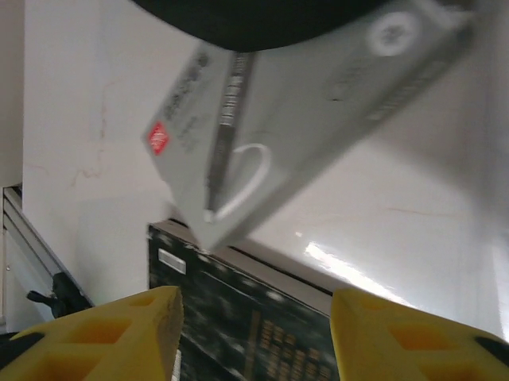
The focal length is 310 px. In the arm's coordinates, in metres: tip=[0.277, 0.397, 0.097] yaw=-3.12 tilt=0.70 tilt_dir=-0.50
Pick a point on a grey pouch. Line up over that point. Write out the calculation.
Grey pouch: pixel (318, 104)
Going straight down, the gripper lands at: (348, 241)
Error right in the picture ≈ -0.003 m
Error up in the picture ≈ 0.064 m
Picture right, in the arm's axes = (cos(yaw), sin(yaw)) = (cos(-3.12), sin(-3.12)) = (-1.000, -0.022)
Picture up, in the arm's axes = (-sin(yaw), cos(yaw)) = (0.022, -1.000)
Move = error right × picture right + error up × picture up = -0.003 × (-1.000, -0.022) + 0.064 × (0.022, -1.000) = (0.004, -0.064) m
Target = tip + move = (0.277, 0.397) + (0.004, -0.064) = (0.281, 0.333) m
Distance to move = √(0.004² + (-0.064)²) = 0.064 m
Already lined up (within 0.02 m)? 0.064 ≥ 0.02, so no
